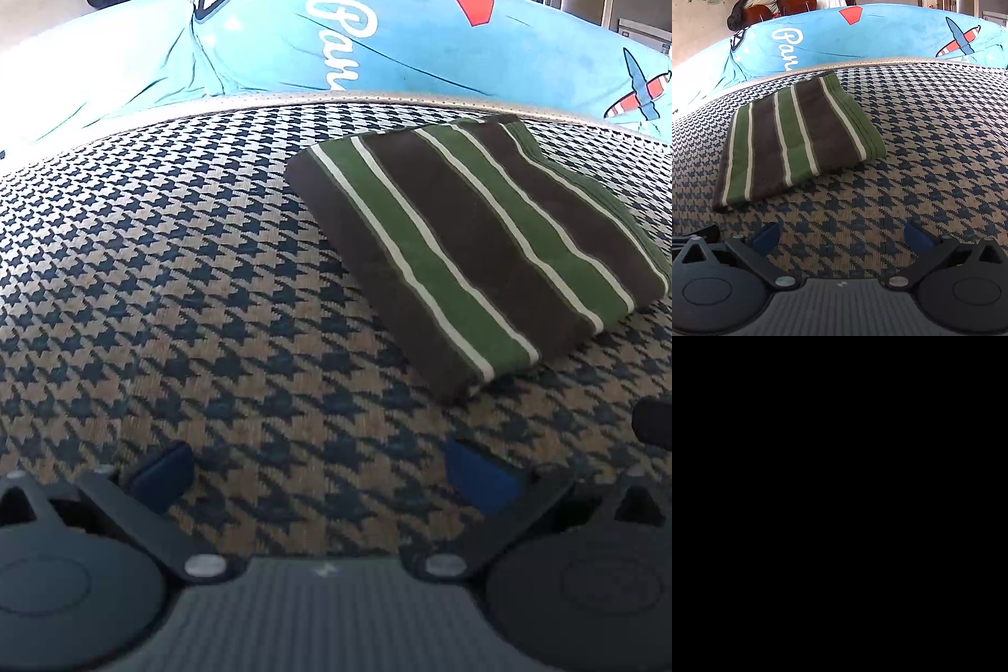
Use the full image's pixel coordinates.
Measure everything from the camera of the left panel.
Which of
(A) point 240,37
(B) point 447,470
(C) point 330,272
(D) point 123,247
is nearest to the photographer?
(B) point 447,470

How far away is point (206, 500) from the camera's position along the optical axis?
0.442ft

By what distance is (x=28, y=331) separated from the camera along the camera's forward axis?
0.637 ft

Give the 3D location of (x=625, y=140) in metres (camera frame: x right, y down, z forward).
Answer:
(0.408, -0.278, 0.414)

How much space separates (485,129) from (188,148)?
256 mm

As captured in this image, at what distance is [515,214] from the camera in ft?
0.706

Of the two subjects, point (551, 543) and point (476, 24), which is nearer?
point (551, 543)

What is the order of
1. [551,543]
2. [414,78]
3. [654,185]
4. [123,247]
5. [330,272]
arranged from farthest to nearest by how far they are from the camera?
[414,78], [654,185], [123,247], [330,272], [551,543]

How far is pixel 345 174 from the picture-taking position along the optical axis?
23.4 cm

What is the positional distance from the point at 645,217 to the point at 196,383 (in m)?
0.387

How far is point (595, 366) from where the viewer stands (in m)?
0.173

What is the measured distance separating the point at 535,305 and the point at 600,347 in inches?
1.83

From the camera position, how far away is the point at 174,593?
0.052 m

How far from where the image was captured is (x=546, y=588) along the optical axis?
48 millimetres

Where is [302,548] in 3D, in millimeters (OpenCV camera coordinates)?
(-11, 72, 124)

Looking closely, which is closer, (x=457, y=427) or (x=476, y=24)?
(x=457, y=427)

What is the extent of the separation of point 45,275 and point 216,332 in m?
0.156

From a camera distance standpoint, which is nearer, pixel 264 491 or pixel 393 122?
pixel 264 491

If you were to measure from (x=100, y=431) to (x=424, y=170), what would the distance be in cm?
23.2

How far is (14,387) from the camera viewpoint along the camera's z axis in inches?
6.57

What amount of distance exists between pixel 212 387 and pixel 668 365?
9.50 inches

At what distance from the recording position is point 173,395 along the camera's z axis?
0.542 feet

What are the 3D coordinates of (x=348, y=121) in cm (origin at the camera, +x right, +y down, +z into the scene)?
(1.3, -21.0, 35.8)
